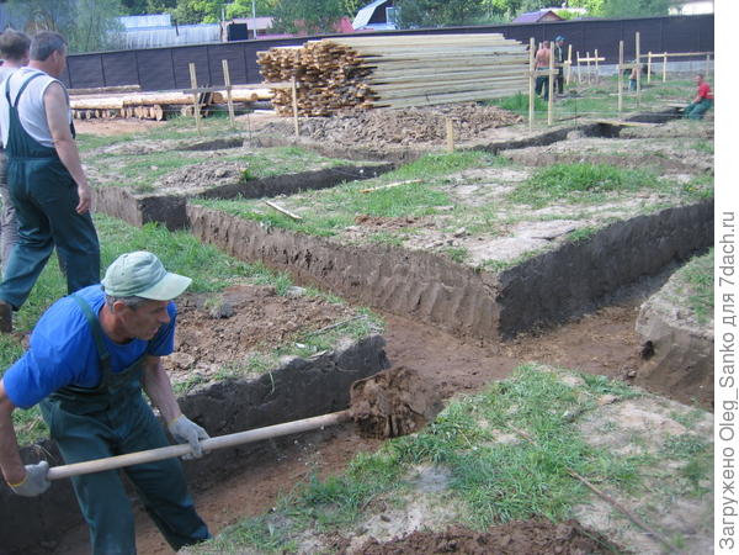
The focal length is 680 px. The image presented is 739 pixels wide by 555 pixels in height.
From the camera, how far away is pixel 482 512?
116 inches

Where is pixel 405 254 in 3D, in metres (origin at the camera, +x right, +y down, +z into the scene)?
(0.32, -0.20, 6.08)

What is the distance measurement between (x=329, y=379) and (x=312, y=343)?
267mm

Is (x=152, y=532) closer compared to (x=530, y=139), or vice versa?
(x=152, y=532)

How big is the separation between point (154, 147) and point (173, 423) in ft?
37.1

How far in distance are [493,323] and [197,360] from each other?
95.4 inches

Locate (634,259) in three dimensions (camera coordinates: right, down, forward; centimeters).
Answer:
(259, -17, 664)

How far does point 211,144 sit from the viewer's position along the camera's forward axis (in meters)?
13.7

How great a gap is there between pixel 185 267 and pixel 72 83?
25.1 meters

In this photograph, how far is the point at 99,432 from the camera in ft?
9.50

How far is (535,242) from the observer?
5.97 meters

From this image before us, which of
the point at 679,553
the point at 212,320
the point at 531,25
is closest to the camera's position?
the point at 679,553

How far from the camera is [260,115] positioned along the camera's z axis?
62.2 ft

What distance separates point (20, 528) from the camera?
3.44 metres

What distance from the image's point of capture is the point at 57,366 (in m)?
2.57

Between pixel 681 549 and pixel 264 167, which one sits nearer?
pixel 681 549

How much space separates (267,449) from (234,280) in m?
1.99

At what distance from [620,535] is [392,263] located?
373 centimetres

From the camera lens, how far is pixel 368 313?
532 cm

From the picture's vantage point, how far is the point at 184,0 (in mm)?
51781

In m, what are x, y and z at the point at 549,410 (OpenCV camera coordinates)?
(0.97, 0.71, 3.65)

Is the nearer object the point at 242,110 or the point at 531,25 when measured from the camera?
the point at 242,110

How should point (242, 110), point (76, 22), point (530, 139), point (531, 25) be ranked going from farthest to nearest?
1. point (76, 22)
2. point (531, 25)
3. point (242, 110)
4. point (530, 139)
